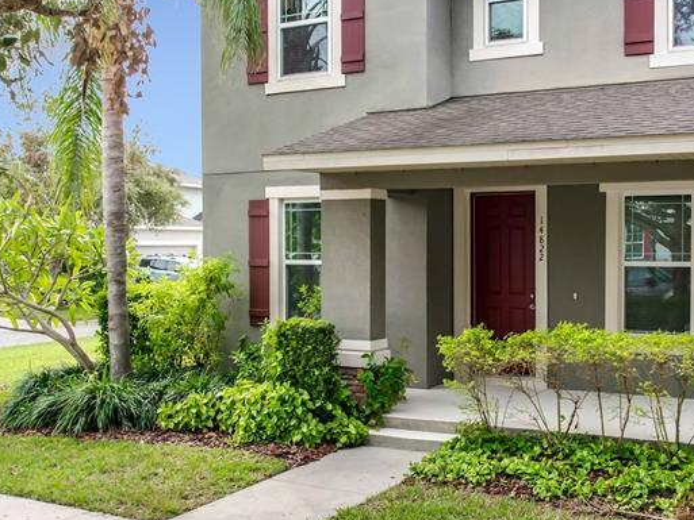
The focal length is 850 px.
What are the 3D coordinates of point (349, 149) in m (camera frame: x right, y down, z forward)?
(0.04, -1.16, 8.94)

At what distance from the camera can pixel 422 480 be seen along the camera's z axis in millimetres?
7048

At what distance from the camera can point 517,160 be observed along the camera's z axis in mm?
7962

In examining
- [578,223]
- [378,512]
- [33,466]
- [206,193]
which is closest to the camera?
[378,512]

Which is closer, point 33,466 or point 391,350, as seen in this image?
point 33,466

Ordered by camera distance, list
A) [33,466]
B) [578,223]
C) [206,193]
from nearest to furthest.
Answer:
1. [33,466]
2. [578,223]
3. [206,193]

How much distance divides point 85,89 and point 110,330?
3271 mm

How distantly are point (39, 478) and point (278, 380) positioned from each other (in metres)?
2.53

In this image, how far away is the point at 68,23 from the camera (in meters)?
8.18

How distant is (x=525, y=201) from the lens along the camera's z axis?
33.8ft

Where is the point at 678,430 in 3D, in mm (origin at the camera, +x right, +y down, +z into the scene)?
(2816, 1449, 6951)

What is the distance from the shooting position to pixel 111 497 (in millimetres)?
6956

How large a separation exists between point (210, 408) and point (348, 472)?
223cm

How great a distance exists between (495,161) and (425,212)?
6.90 feet

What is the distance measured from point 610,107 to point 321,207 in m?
3.58

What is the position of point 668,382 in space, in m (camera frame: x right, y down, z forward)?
(3.42, 1.31, 8.71)

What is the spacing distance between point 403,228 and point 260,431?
3.05 meters

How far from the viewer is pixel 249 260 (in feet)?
37.7

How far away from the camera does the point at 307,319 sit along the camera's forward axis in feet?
30.7

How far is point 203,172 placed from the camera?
12033 millimetres

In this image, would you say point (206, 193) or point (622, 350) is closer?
point (622, 350)

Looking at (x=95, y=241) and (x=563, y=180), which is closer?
(x=563, y=180)

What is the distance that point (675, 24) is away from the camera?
9487mm
